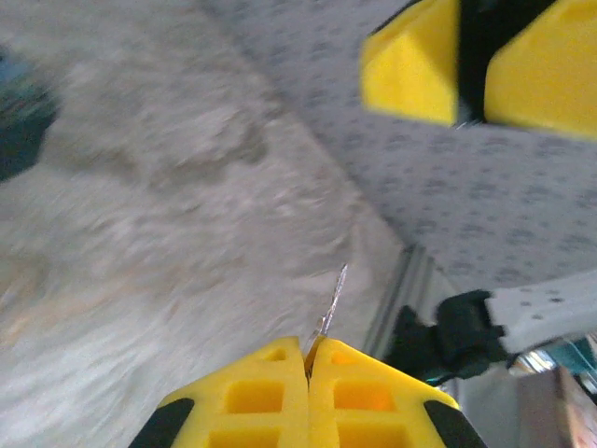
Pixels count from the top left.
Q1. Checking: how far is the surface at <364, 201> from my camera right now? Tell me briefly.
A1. About 71.6 centimetres from the camera.

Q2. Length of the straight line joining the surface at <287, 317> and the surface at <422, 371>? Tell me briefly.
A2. Roughly 17.9 centimetres in a straight line.

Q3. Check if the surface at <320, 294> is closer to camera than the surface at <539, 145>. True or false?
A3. true

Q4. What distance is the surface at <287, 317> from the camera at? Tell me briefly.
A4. 42.3 centimetres from the camera.

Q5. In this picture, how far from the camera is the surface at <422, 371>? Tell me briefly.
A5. Looks like 44.2 centimetres.

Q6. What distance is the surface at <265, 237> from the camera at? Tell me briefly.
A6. 47.1 centimetres or so.

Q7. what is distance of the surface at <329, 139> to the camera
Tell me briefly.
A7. Close to 73.8 centimetres.

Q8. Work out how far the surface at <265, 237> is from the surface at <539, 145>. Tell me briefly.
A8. About 47.0 centimetres.

